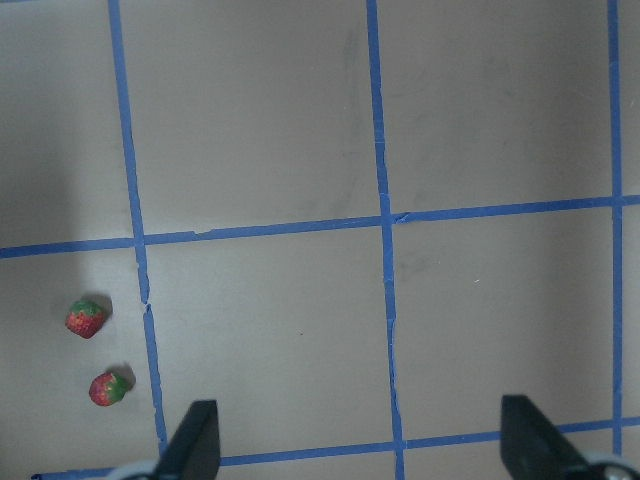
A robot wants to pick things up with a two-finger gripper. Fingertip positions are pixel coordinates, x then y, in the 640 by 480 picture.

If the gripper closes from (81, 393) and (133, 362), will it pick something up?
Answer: Yes

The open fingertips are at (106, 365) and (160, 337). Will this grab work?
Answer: No

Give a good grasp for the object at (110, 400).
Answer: [[92, 367], [131, 403]]

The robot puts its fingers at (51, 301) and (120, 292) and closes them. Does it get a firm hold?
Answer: No

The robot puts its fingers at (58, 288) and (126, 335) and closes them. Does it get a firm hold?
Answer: Yes

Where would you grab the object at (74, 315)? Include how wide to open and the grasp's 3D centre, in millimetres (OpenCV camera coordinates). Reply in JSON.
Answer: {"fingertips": [[74, 290], [106, 340]], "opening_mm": 57, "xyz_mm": [-225, 72, 452]}

